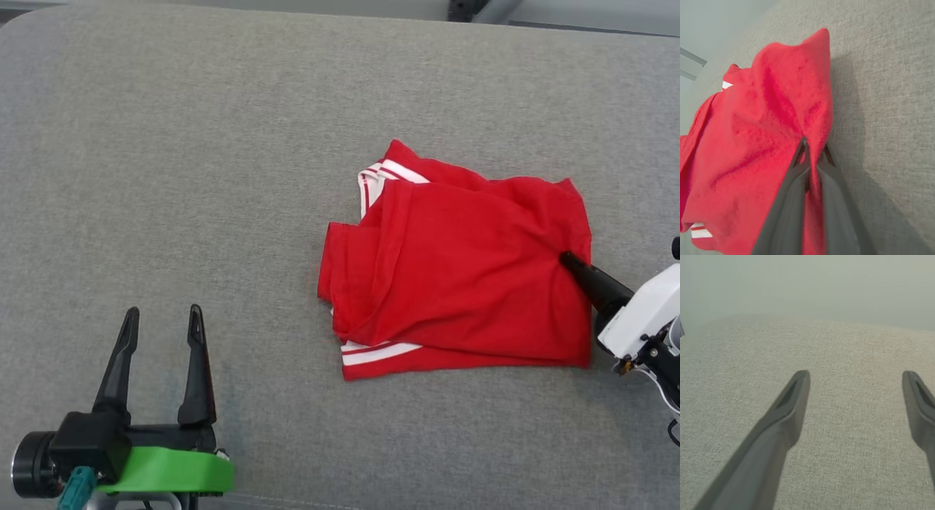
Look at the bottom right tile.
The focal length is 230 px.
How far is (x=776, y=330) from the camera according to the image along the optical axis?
17.08 inches

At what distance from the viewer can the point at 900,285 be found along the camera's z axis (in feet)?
2.141

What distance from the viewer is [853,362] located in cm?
32.6

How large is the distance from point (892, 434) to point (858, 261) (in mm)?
595

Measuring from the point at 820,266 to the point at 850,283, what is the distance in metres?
0.106

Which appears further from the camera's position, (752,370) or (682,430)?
(752,370)

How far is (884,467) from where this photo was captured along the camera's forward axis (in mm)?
204

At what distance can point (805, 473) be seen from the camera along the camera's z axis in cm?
21.1

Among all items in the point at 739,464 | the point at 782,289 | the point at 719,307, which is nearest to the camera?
the point at 739,464

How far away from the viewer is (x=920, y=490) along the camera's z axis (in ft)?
0.612

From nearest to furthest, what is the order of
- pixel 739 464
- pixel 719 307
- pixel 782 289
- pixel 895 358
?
pixel 739 464, pixel 895 358, pixel 782 289, pixel 719 307

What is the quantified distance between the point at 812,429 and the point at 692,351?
256mm

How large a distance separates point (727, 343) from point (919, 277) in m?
0.566

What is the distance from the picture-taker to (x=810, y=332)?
16.37 inches

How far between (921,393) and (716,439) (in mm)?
212

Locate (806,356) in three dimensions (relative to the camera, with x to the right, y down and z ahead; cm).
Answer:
(-0.1, -3.8, 34.6)

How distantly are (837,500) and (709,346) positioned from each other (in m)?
0.315

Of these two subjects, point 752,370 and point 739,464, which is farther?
point 752,370

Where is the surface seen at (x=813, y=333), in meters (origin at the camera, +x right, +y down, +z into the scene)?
(0.011, -0.087, 0.411)

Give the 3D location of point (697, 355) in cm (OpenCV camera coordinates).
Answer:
(-16.4, -4.2, 37.7)

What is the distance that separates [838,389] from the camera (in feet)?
0.927

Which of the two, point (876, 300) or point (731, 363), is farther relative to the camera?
point (876, 300)

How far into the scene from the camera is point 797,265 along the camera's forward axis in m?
0.714
